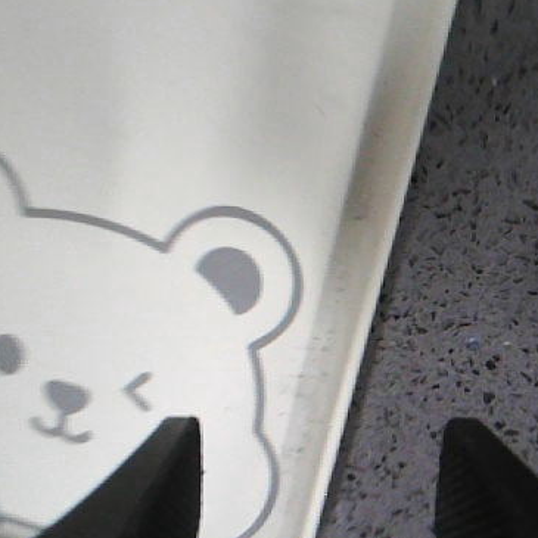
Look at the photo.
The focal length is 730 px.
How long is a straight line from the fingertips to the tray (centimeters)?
9.7
